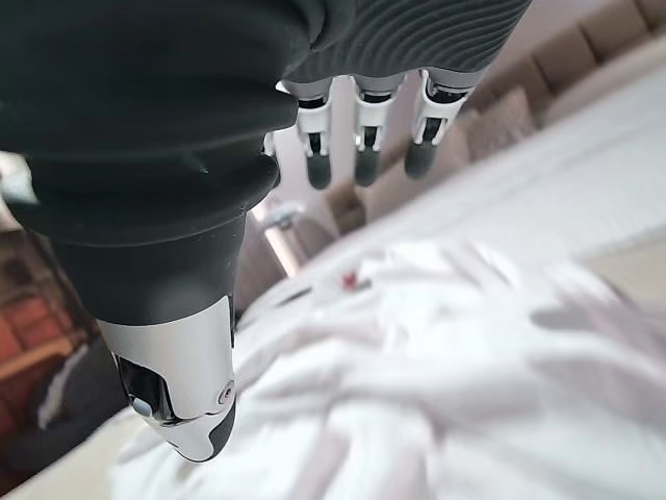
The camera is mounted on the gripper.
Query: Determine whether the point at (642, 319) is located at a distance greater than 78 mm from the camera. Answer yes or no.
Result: Yes.
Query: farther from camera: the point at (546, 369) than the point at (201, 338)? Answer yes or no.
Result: Yes.
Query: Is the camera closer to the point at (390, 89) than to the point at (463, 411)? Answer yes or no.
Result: Yes.
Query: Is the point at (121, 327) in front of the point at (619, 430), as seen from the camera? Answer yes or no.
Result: Yes.
